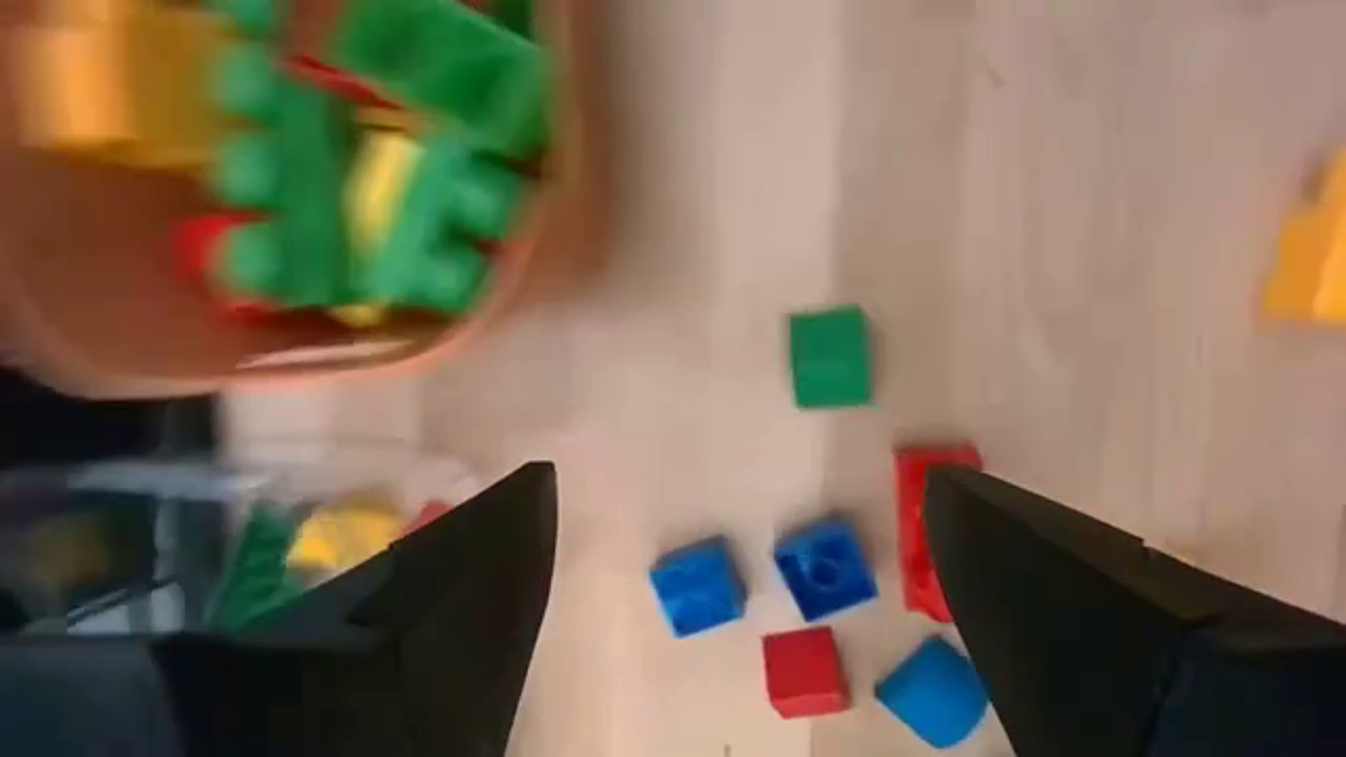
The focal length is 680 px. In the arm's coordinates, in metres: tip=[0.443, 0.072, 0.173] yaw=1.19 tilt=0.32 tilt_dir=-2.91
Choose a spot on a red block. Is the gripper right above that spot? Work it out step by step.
Red block: pixel (806, 680)
Going straight down, the gripper lands at: (785, 393)
Offset right in the picture ≈ 0.010 m
Offset up in the picture ≈ -0.119 m
Picture right, in the arm's axes = (cos(yaw), sin(yaw)) = (cos(1.19), sin(1.19)) = (0.372, 0.928)
Picture up, in the arm's axes = (-sin(yaw), cos(yaw)) = (-0.928, 0.372)
Move = offset right · picture right + offset up · picture up = 0.010 · (0.372, 0.928) + (-0.119) · (-0.928, 0.372) = (0.114, -0.035) m
Target = tip + move = (0.443, 0.072) + (0.114, -0.035) = (0.557, 0.037) m
Length of the move = √(0.114² + (-0.035)²) = 0.119 m
Lined up (within 0.02 m)? 0.119 ≥ 0.02, so no
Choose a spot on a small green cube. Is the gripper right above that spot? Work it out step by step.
Small green cube: pixel (829, 335)
Going straight down, the gripper lands at: (785, 393)
Offset right in the picture ≈ 0.018 m
Offset up in the picture ≈ 0.023 m
Picture right, in the arm's axes = (cos(yaw), sin(yaw)) = (cos(1.19), sin(1.19)) = (0.372, 0.928)
Picture up, in the arm's axes = (-sin(yaw), cos(yaw)) = (-0.928, 0.372)
Move = offset right · picture right + offset up · picture up = 0.018 · (0.372, 0.928) + 0.023 · (-0.928, 0.372) = (-0.015, 0.025) m
Target = tip + move = (0.443, 0.072) + (-0.015, 0.025) = (0.428, 0.097) m
Length of the move = √((-0.015)² + 0.025²) = 0.029 m
Lined up (within 0.02 m)? 0.029 ≥ 0.02, so no
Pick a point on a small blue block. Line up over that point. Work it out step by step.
Small blue block: pixel (821, 556)
Going straight down, the gripper lands at: (785, 393)
Offset right in the picture ≈ 0.015 m
Offset up in the picture ≈ -0.065 m
Picture right, in the arm's axes = (cos(yaw), sin(yaw)) = (cos(1.19), sin(1.19)) = (0.372, 0.928)
Picture up, in the arm's axes = (-sin(yaw), cos(yaw)) = (-0.928, 0.372)
Move = offset right · picture right + offset up · picture up = 0.015 · (0.372, 0.928) + (-0.065) · (-0.928, 0.372) = (0.066, -0.010) m
Target = tip + move = (0.443, 0.072) + (0.066, -0.010) = (0.509, 0.062) m
Length of the move = √(0.066² + (-0.010)²) = 0.067 m
Lined up before moving (within 0.02 m)? 0.067 ≥ 0.02, so no
